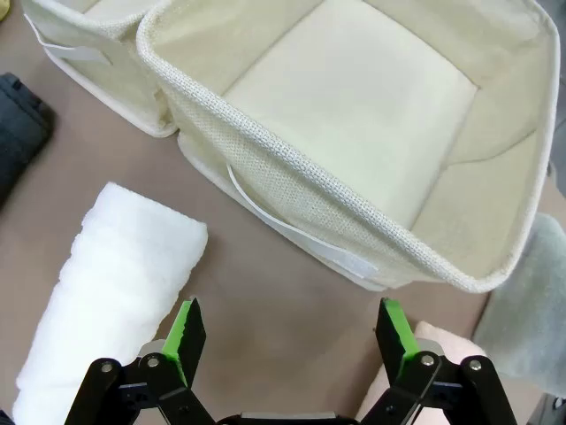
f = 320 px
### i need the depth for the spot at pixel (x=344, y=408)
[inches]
9in.

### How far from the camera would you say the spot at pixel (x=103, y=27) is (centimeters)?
13cm.

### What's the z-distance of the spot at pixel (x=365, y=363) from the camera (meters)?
0.25m.

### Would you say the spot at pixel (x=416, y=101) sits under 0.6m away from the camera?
Yes.

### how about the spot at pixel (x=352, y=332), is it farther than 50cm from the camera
No.

